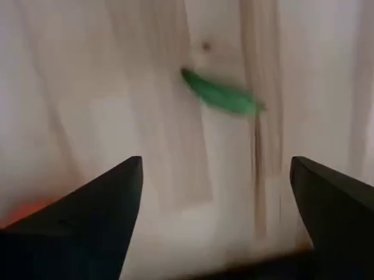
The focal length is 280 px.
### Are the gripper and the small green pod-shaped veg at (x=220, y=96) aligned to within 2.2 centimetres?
yes

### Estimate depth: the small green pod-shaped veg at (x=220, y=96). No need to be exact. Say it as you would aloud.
eighteen centimetres

